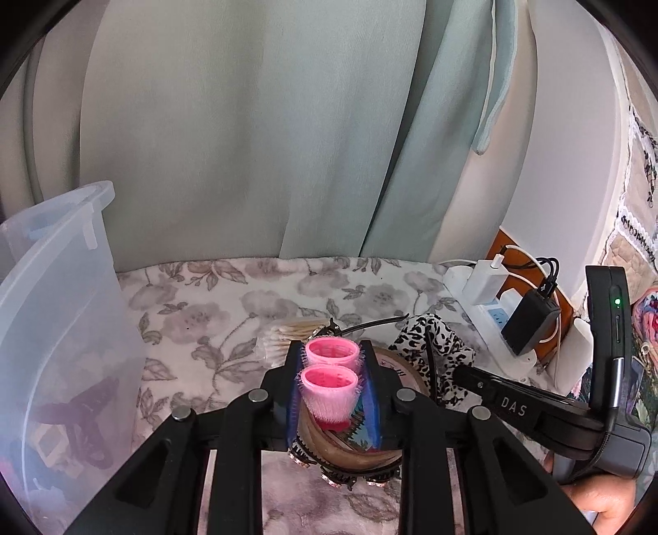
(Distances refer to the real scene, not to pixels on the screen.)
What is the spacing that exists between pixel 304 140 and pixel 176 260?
0.222 metres

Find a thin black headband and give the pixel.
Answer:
(370, 323)

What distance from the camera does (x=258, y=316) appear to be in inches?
10.20

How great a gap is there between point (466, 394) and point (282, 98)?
12.82 inches

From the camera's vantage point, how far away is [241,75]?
16.6 centimetres

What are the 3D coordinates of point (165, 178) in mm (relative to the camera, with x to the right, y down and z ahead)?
(-172, -111, 211)

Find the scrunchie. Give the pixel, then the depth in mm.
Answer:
[436,346], 194 mm

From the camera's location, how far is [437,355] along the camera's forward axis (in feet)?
0.634

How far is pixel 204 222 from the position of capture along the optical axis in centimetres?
26.6

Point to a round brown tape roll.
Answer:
[395, 366]

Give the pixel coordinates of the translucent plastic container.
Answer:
[62,329]

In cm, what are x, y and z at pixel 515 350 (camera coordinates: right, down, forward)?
(20.3, 7.3, 21.0)

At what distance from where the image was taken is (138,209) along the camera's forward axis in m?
0.226

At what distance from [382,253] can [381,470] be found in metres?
0.281

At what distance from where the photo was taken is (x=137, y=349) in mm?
177

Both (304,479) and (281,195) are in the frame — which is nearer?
(304,479)

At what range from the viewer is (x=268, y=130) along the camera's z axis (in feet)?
0.705

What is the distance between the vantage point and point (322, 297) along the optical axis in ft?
0.968

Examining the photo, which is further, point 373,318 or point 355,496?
point 373,318

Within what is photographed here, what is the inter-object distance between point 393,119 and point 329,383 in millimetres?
239
